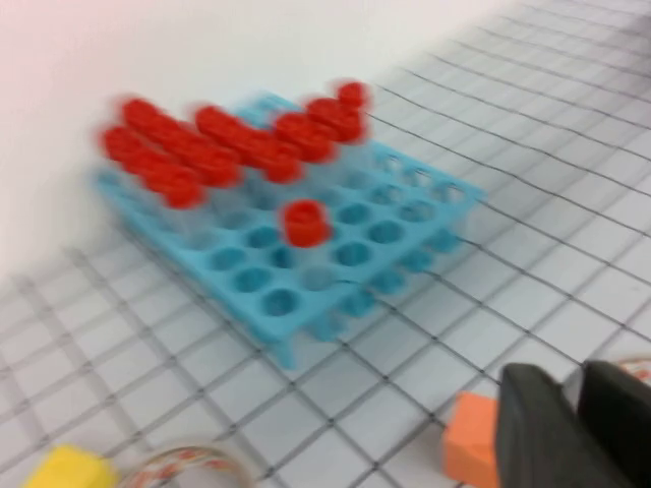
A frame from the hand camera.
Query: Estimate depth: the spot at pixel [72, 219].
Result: The depth at the spot at pixel [72, 219] is 0.543 m.
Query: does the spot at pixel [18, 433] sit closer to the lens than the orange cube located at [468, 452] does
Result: no
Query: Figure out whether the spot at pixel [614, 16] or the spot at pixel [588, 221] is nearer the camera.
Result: In this photo, of the spot at pixel [588, 221] and the spot at pixel [614, 16], the one closer to the camera is the spot at pixel [588, 221].
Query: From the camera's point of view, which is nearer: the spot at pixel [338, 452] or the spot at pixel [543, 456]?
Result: Between the spot at pixel [338, 452] and the spot at pixel [543, 456], the lens is nearest to the spot at pixel [543, 456].
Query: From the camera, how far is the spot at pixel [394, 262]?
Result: The depth at the spot at pixel [394, 262] is 0.430 m.
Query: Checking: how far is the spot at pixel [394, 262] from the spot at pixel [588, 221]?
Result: The estimated distance from the spot at pixel [588, 221] to the spot at pixel [394, 262] is 0.175 m.
